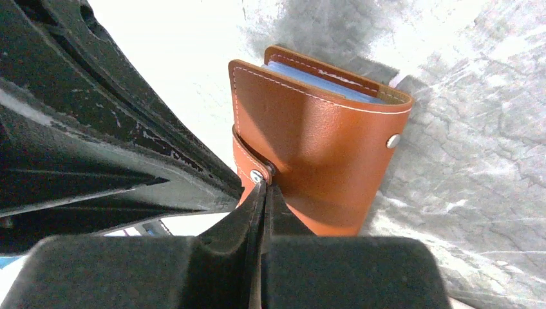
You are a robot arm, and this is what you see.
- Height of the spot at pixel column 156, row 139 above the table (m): 0.077
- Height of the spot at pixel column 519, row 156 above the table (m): 0.000
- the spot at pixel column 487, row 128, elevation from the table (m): 0.000
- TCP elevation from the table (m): 0.025
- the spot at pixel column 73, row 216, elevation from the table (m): 0.100
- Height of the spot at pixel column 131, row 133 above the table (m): 0.083
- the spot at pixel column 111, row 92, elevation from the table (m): 0.081
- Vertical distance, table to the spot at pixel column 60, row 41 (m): 0.087
